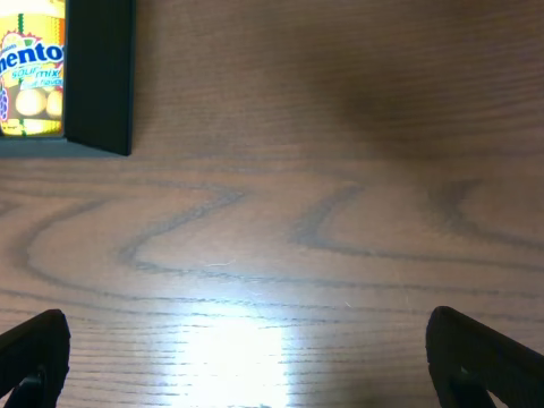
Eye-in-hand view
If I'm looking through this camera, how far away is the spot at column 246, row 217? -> The depth is 27.3 cm.
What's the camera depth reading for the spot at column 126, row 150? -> 27.4 cm or so.
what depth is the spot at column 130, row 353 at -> Somewhere near 27.9 cm.
